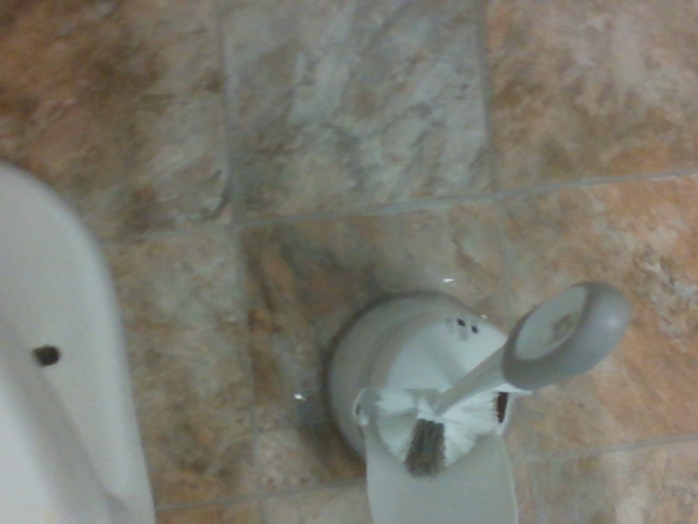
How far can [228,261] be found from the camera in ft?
2.618

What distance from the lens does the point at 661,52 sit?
0.847m

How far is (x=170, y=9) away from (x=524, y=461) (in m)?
0.448

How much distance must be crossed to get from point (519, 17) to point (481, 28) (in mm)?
32

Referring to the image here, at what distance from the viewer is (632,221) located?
0.825 m

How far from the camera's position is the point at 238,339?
790 mm

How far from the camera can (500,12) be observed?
0.841m

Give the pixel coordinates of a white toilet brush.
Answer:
(560,338)

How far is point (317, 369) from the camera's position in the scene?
0.790 meters

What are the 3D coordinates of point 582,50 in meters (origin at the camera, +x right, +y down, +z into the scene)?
(0.187, -0.170, 0.842)

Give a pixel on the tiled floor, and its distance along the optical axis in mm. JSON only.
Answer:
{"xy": [351, 86], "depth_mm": 825}

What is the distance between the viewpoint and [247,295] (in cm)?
79.5

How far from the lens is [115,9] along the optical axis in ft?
2.685

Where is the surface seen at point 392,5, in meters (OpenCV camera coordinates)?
(0.035, -0.205, 0.835)

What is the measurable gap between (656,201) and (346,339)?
271mm

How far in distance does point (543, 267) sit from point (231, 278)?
0.796 ft
